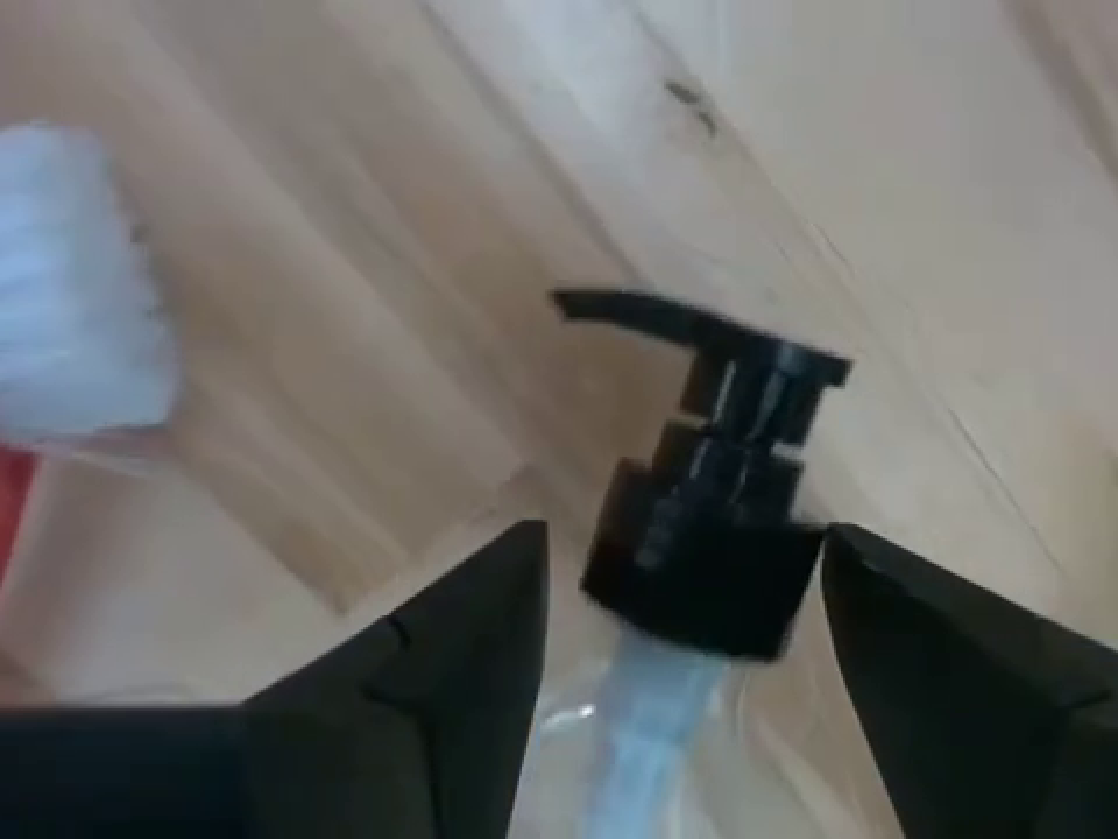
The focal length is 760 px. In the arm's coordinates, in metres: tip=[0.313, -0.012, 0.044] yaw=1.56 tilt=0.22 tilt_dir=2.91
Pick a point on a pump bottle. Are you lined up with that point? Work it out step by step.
Pump bottle: at (699, 525)
Going straight down, the gripper lands at: (692, 553)
Offset right in the picture ≈ 0.000 m
Offset up in the picture ≈ 0.006 m
Picture right, in the arm's axes = (cos(yaw), sin(yaw)) = (cos(1.56), sin(1.56)) = (0.011, 1.000)
Picture up, in the arm's axes = (-sin(yaw), cos(yaw)) = (-1.000, 0.011)
Move = offset right × picture right + offset up × picture up = 0.000 × (0.011, 1.000) + 0.006 × (-1.000, 0.011) = (-0.006, 0.000) m
Target = tip + move = (0.313, -0.012) + (-0.006, 0.000) = (0.307, -0.012) m
Length of the move = √((-0.006)² + 0.000²) = 0.006 m
Lined up (within 0.02 m)? 0.006 < 0.02, so yes
